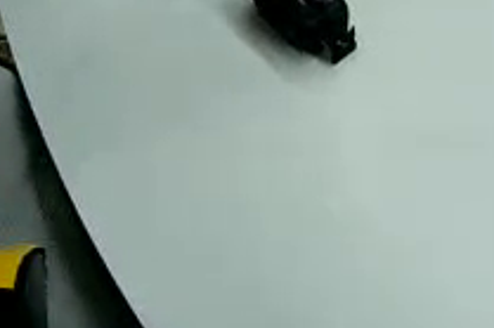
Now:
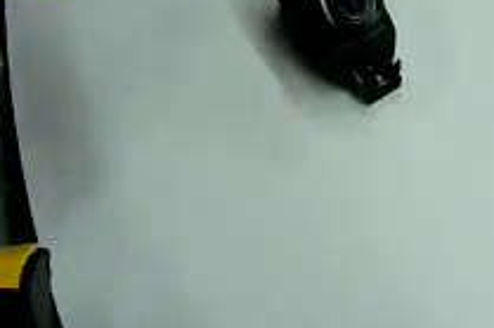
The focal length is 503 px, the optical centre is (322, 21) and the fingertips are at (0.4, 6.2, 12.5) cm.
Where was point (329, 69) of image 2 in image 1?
[301, 41]
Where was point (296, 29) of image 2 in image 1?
[270, 15]
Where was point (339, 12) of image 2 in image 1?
out of view
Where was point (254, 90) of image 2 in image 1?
[242, 66]
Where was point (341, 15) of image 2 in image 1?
out of view
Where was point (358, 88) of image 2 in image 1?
[325, 52]
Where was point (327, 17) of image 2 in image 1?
out of view
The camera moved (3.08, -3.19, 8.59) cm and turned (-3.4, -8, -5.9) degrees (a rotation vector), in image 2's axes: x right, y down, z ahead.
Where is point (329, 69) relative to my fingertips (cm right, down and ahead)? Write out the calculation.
In image 1: (301, 41)
Lens distortion: small
Corrected for the turn = (301, 41) rotated by (3.4, 8, 5.9) degrees = (371, 13)
Shift in y = 13 - 69 = -56 px
Pixels from centre = 13 - 21 = -8 px
Depth = (focal length * move down - pixels from centre * move ahead) / shift = (503 * (-3.19) - (-8) * 8.59) / (-56) = (-1604.57 - (-68.72)) / (-56) = -1535.85 / (-56) = 27.4 cm
Right of the camera = (x - centre x) * depth / focal length = (329 - 322) * 27.4 / 503 = 0.4 cm
Down from the camera = (y - centre y) * depth / focal length = (69 - 21) * 27.4 / 503 = 2.6 cm
From the fingertips = (right, down, depth) - fingertips = (0.4, 2.6, 27.4) - (0.4, 6.2, 12.5) = (0.0, -3.6, 14.9) cm
Would the fingertips close on that exact spot? no
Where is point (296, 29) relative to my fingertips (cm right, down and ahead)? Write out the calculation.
In image 1: (270, 15)
Lens distortion: small
Corrected for the turn = (270, 15) rotated by (3.4, 8, 5.9) degrees = (343, -17)
Shift in x = 343 - 296 = 47 px
Pixels from centre = 343 - 322 = 21 px
Depth = (focal length * move right - pixels from centre * move ahead) / shift = (503 * 3.08 - 21 * 8.59) / 47 = (1549.24 - 180.39) / 47 = 1368.85 / 47 = 29.1 cm
Right of the camera = (x - centre x) * depth / focal length = (296 - 322) * 29.1 / 503 = -1.5 cm
Down from the camera = (y - centre y) * depth / focal length = (29 - 21) * 29.1 / 503 = 0.5 cm
From the fingertips = (right, down, depth) - fingertips = (-1.5, 0.5, 29.1) - (0.4, 6.2, 12.5) = (-1.9, -5.7, 16.6) cm
Would the fingertips close on that exact spot? no
